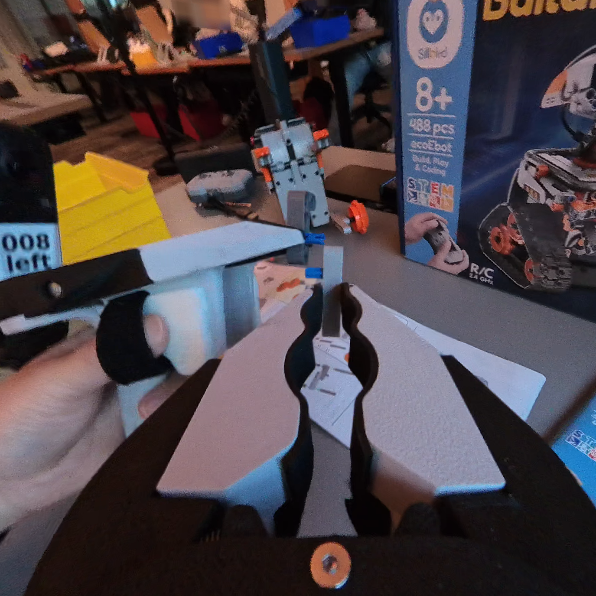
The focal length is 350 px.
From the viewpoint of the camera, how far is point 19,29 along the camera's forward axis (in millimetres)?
5795

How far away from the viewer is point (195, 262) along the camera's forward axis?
0.487ft

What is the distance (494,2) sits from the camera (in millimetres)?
203

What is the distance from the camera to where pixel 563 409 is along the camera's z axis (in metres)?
0.21

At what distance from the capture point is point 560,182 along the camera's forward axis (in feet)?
0.72

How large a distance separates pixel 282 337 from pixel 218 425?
34 millimetres

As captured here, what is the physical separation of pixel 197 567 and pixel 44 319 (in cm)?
15.7

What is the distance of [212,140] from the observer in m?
3.68

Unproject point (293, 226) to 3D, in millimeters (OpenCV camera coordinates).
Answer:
(-1, -30, 153)

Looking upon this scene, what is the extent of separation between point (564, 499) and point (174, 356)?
0.486ft

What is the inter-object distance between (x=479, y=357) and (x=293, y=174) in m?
0.29

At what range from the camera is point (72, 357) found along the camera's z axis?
160mm

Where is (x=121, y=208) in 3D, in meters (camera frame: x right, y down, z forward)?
(-0.198, -0.100, 0.436)

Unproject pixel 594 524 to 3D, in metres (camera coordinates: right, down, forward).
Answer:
(0.050, 0.038, 0.051)

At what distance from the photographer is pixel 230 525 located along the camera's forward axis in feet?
0.19

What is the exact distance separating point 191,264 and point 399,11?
23.7 centimetres

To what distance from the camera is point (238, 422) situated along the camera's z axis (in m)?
0.08

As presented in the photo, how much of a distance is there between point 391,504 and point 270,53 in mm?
683
